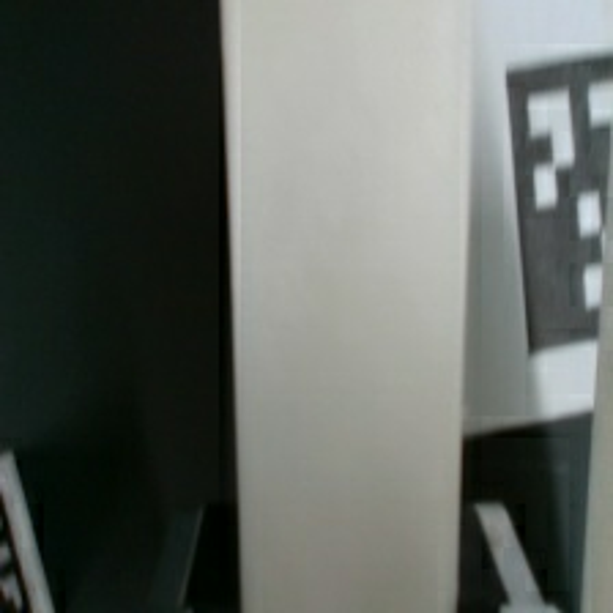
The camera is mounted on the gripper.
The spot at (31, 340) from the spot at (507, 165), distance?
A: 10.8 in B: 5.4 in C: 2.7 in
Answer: B
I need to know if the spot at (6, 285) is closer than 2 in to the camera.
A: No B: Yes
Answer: A
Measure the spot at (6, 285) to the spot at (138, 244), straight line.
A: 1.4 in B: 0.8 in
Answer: A
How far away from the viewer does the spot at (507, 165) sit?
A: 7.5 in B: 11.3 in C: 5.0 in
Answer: C
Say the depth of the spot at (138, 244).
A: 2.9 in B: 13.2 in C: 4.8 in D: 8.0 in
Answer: C
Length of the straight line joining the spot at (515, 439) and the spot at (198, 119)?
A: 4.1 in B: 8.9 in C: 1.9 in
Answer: A
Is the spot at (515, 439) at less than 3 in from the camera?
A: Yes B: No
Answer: B
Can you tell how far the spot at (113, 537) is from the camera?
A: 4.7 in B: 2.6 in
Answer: A
